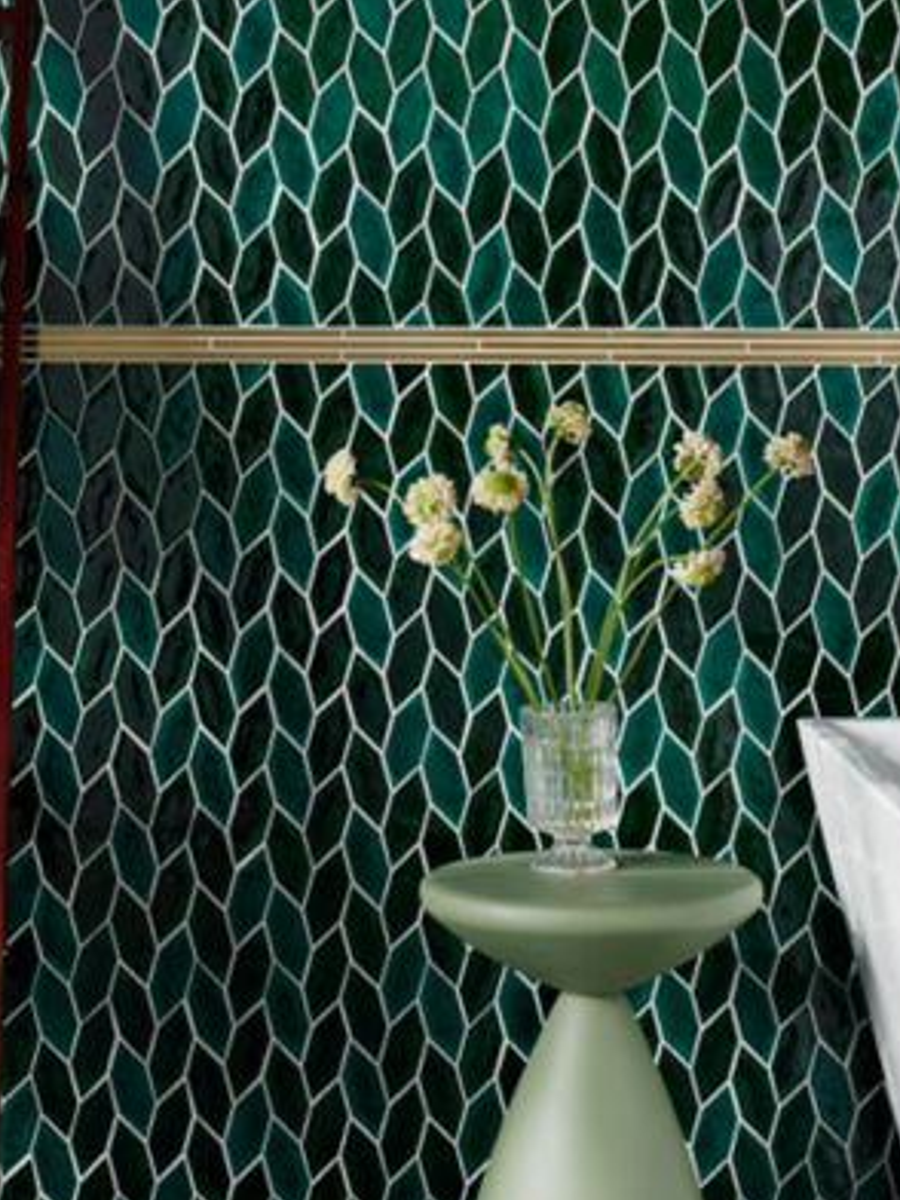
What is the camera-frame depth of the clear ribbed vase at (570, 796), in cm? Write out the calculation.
Edges: (569, 702), (573, 869)
True size across the line of sight ≈ 24.1 cm
Size in pixels = √((573 − 569)² + (869 − 702)²) = 167 px
Focal length ≈ 2240 px
Depth = focal length × true size ÷ size in pixels = 2240 × 24.1 ÷ 167 = 323.3 cm
